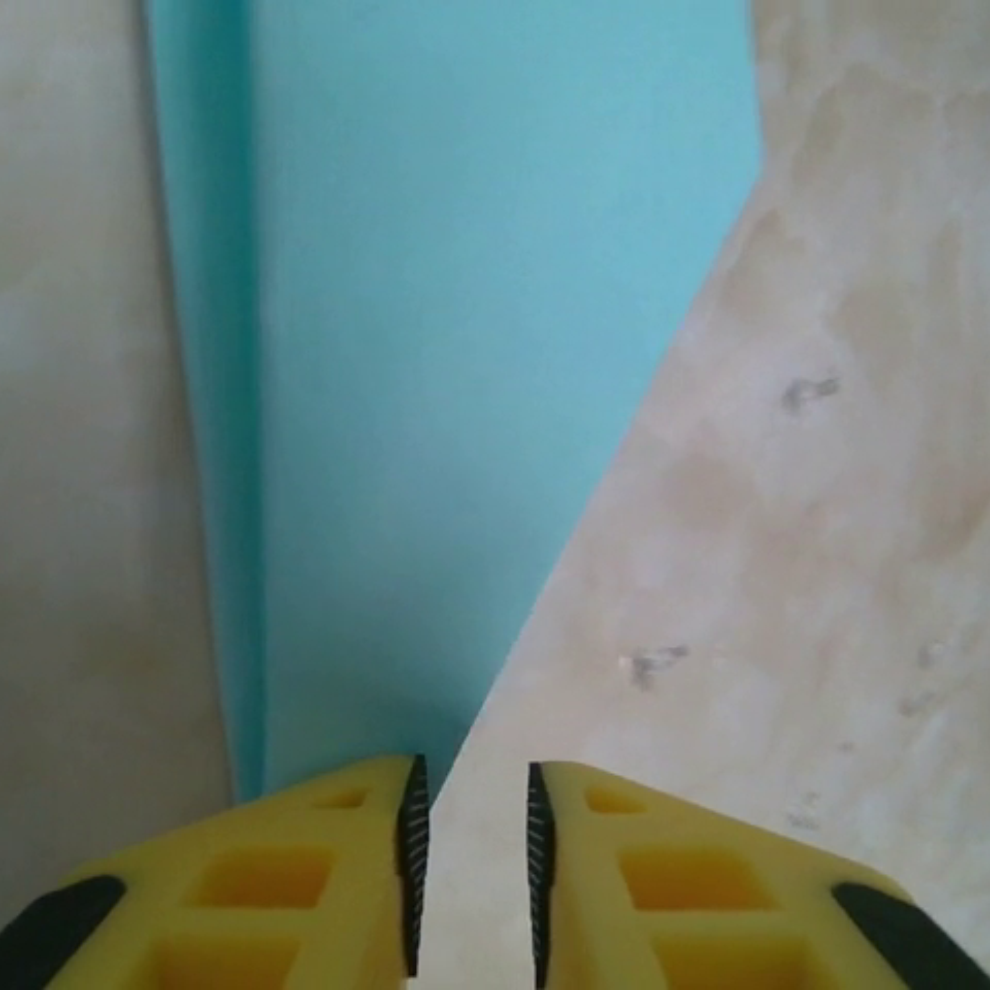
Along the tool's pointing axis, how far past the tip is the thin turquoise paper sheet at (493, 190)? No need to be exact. Around 3 cm forward.
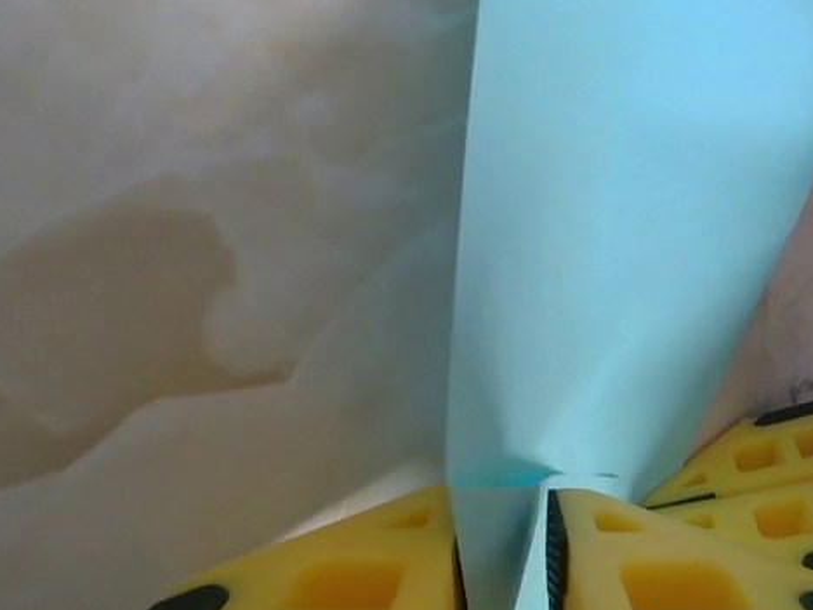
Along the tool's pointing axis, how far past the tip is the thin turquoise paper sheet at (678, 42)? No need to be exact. Around 5 cm forward.
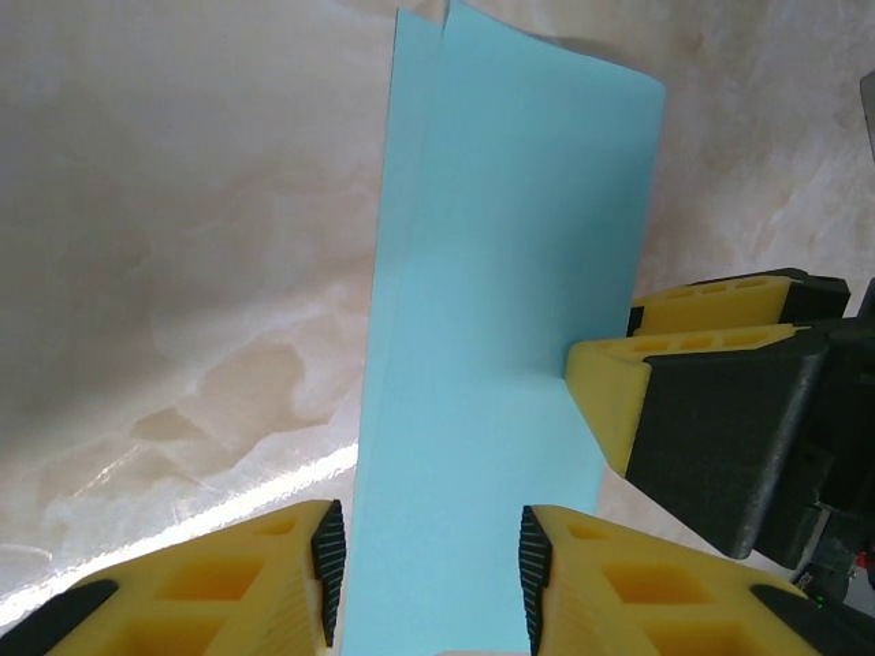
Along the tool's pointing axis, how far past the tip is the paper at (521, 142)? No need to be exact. Around 11 cm forward.
